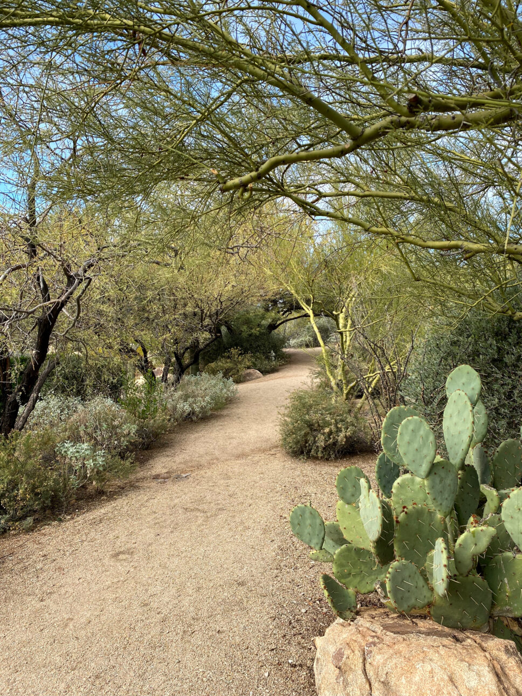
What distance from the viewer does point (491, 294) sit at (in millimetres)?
3734

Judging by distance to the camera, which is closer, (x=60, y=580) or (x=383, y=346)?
(x=60, y=580)

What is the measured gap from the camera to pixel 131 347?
1016cm

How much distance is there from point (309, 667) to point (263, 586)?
889 mm

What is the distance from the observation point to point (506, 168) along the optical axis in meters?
3.46

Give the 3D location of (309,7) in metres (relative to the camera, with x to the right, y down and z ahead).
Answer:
(0.21, -1.50, 2.03)

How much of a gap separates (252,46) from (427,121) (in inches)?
37.9

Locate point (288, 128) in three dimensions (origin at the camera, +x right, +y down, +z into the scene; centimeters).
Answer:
(17, -139, 292)

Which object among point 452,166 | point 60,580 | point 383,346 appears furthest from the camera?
point 383,346

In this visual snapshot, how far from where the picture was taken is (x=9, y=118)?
9.04ft

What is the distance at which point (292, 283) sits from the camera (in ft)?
30.1

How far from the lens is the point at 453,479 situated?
2.27m

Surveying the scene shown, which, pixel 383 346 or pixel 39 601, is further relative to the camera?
pixel 383 346

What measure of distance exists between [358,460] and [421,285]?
3.50 metres

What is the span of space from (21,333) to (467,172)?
16.2ft

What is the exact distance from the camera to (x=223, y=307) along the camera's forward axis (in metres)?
11.0

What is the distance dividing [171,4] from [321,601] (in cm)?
358

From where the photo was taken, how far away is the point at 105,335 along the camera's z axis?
7.93 meters

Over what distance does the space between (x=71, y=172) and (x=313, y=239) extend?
14.2ft

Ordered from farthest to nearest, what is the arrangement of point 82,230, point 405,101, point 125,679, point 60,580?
point 82,230 > point 60,580 > point 125,679 > point 405,101

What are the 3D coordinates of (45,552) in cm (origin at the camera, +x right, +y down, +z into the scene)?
(-208, 197, 442)

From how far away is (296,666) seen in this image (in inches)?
104

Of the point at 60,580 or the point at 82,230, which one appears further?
the point at 82,230
